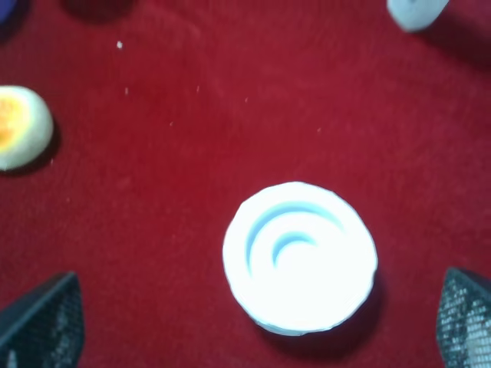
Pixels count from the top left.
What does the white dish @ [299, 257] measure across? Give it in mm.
Around 104 mm, I'd say.
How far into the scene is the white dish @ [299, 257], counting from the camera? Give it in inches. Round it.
It's about 13 in away.
